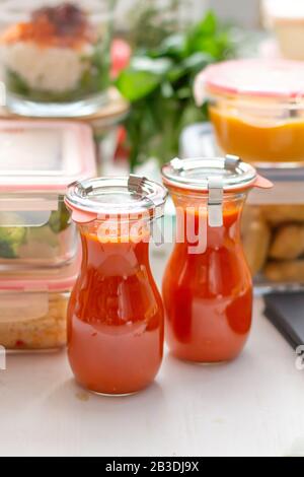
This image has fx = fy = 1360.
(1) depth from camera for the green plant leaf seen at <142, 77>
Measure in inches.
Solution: 50.6 in
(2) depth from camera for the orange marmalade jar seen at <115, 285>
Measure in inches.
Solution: 36.7 in
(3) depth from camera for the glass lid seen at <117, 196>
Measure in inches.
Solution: 37.4 in
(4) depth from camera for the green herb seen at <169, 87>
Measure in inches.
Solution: 51.4 in
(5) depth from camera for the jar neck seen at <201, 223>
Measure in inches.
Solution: 38.1 in
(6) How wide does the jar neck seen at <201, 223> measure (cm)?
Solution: 4.5 cm
